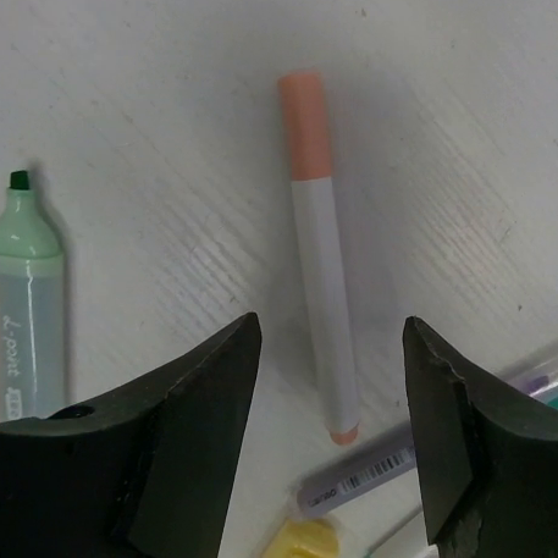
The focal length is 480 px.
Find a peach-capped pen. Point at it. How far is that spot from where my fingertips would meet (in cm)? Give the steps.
Where the fingertips would meet: at (330, 325), depth ≈ 14.9 cm
Peach-capped pen: at (303, 97), depth ≈ 14.1 cm
Ahead = object depth - fingertip depth = 14.1 - 14.9 = -0.8 cm
Right of the fingertips ≈ -0.8 cm
Down from the fingertips ≈ -6.8 cm
Total distance = sqrt(ahead^2 + right^2 + down^2) = sqrt((-0.8)^2 + (-0.8)^2 + (-6.8)^2) = 6.9 cm
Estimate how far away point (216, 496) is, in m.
0.103
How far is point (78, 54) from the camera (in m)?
0.141
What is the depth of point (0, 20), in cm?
13.8
